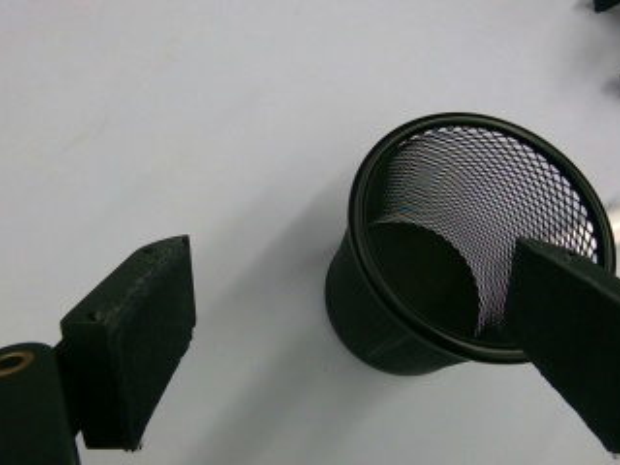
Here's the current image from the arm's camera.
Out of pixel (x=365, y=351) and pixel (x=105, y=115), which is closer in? pixel (x=365, y=351)
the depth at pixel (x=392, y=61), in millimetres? 298 mm
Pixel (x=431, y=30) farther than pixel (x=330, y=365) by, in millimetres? 97 mm
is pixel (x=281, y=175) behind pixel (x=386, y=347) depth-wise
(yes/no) yes
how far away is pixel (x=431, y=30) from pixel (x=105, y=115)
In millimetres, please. 237 mm
